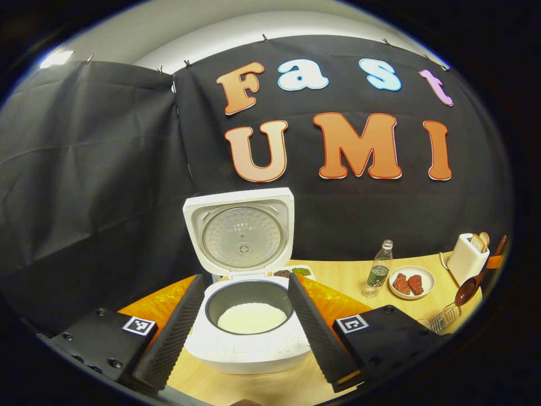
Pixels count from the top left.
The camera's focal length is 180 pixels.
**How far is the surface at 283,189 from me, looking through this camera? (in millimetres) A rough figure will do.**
Close to 371 mm.

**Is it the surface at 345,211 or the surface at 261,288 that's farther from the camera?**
That's the surface at 345,211.

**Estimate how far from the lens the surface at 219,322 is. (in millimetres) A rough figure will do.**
Estimated at 346 mm.

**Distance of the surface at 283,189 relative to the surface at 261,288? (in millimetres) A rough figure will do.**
That's roughly 301 mm.

